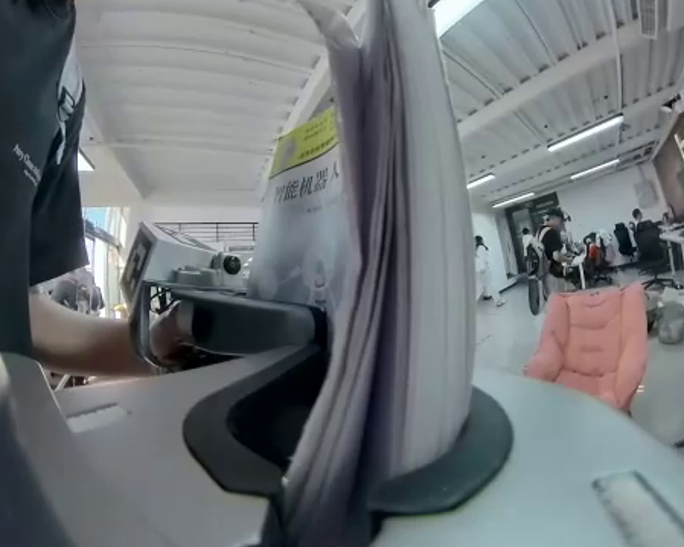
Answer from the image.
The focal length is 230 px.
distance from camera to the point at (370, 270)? It's roughly 77 millimetres from the lens.
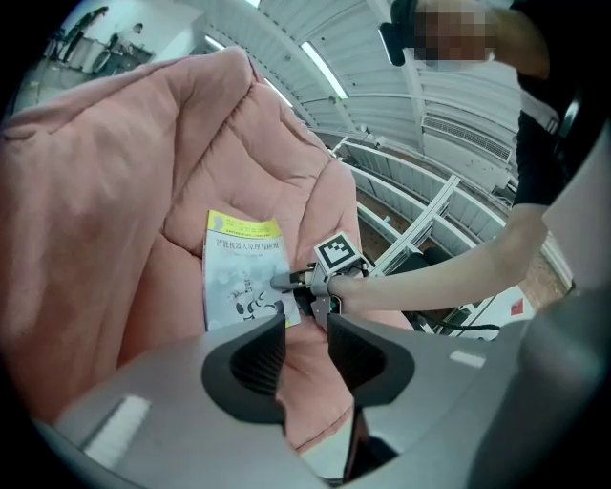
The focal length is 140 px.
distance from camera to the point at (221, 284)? It's roughly 244 millimetres from the lens.
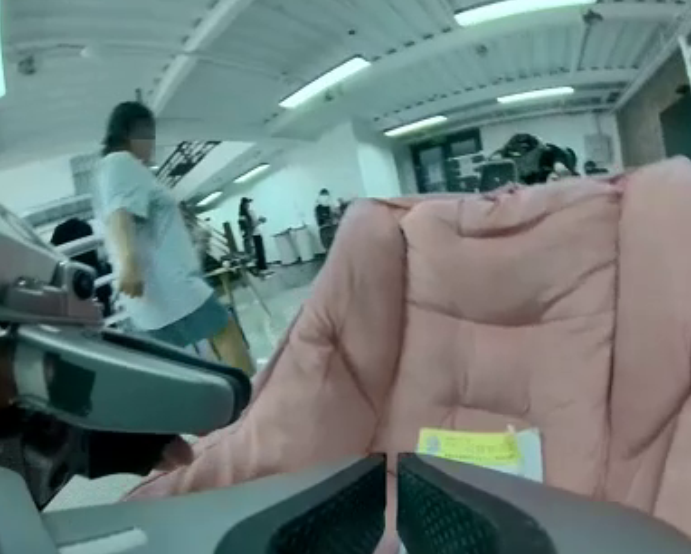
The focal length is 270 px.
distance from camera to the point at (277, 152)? It's roughly 5475 millimetres from the lens.
